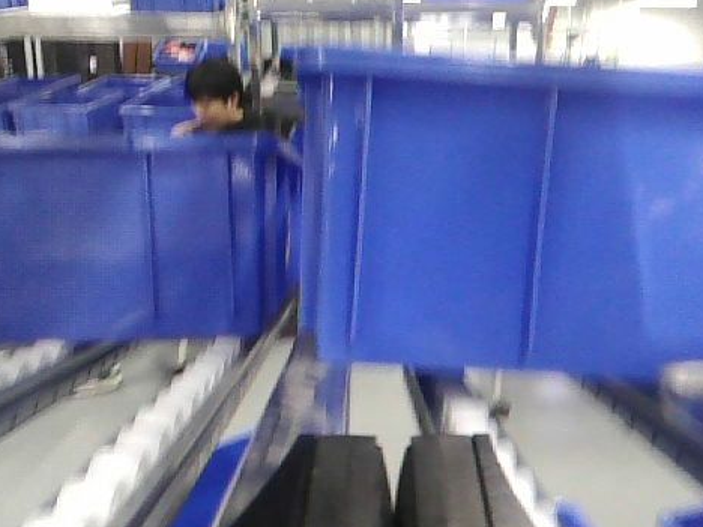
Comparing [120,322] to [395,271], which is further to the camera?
[120,322]

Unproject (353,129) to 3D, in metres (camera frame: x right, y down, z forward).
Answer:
(0.001, -0.072, 0.400)

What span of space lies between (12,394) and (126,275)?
136 mm

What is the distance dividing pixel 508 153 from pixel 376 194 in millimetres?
77

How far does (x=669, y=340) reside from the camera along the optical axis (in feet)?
1.444

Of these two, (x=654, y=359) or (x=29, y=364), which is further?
(x=29, y=364)

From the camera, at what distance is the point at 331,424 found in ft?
1.290

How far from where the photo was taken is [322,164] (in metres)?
0.411

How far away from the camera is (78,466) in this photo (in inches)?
15.19

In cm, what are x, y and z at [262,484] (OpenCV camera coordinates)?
(-3.8, 9.5, 32.2)

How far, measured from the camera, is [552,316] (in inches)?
17.01

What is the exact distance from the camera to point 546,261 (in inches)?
16.67

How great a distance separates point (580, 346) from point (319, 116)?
0.205 m

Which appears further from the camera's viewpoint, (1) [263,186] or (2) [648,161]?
(1) [263,186]

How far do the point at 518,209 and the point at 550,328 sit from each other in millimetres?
75

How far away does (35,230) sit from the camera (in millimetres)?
632

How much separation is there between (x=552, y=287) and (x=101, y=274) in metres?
0.391

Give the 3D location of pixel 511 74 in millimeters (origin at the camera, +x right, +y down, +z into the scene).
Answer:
(85, -101, 394)

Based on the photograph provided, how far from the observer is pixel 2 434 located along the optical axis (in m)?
0.514

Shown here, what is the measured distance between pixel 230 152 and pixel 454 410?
31.7 cm

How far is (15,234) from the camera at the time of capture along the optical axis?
2.073ft
